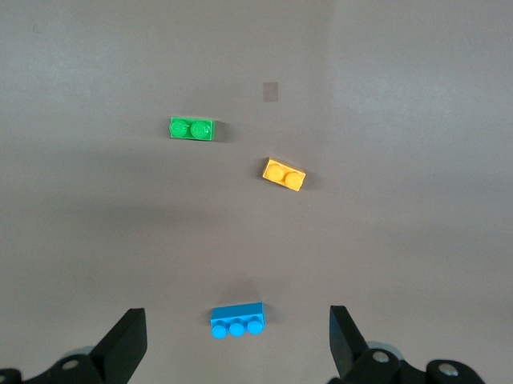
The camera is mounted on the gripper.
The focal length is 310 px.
Question: In the wrist camera image, does the gripper need to move up or down to point straight at the block seen at x=234, y=320?
Answer: Down

Question: The gripper needs to line up with the green two-stud brick; what side-to-side move does that take (centimetres)?
Answer: Left 9.2 centimetres

Question: Tell me whether the block seen at x=234, y=320 is left or right of the end effector.
Answer: Left

